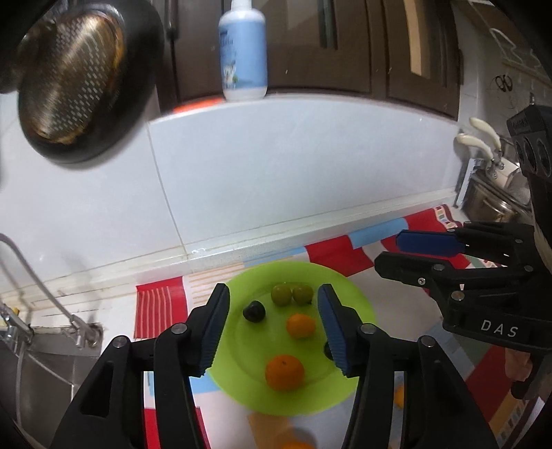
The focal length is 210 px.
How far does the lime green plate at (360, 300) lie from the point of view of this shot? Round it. around 26 cm
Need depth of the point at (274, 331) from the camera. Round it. around 25 cm
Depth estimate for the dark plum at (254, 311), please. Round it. around 25 cm
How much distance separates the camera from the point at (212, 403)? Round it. around 17 cm
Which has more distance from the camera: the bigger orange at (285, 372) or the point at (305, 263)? the point at (305, 263)
